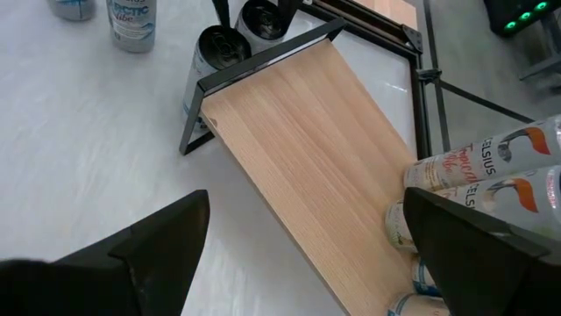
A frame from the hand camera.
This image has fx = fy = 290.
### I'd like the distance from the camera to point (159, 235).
7 centimetres.

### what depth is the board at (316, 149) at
30 centimetres.

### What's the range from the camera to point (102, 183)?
34 centimetres.

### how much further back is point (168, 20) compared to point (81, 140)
10 centimetres.

